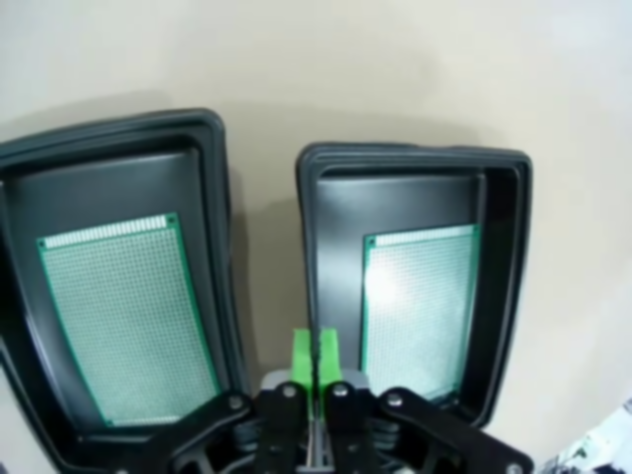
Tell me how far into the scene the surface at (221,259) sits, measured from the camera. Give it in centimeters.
approx. 13.7 cm
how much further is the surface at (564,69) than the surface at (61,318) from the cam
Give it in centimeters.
approx. 4.4 cm
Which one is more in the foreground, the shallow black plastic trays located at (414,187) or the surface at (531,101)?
the shallow black plastic trays located at (414,187)
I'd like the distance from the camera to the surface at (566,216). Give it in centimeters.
approx. 22.3 cm
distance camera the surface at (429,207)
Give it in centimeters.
approx. 16.9 cm
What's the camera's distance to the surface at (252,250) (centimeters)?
approx. 17.2 cm
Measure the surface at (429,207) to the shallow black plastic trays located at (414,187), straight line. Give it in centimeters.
approx. 1.3 cm
